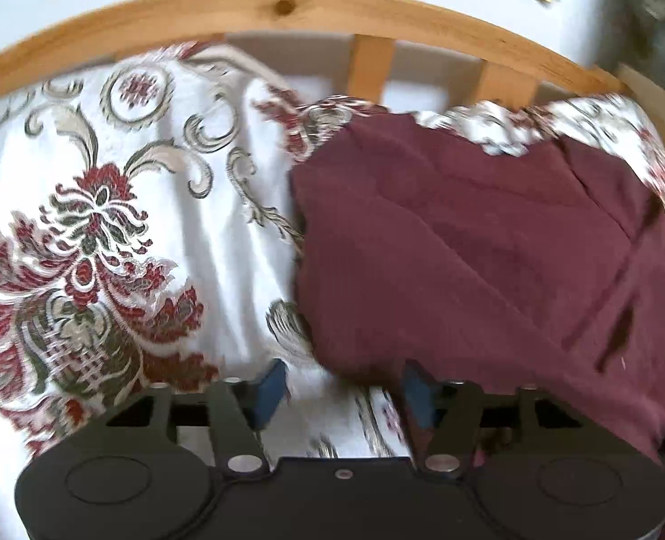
the depth at the point at (343, 154)? Measure in cm.
28.6
How far away from the viewer does the headboard at pixel (295, 15) sit? Measure in cm.
27.2
What's the camera's distance to the point at (105, 183)? Measure in cm.
18.0
The point at (587, 233) from the headboard at pixel (295, 15), distance? Measure in cm.
37.6
Say which is nearer to the lens: the point at (79, 155) or the point at (442, 233).
point at (79, 155)
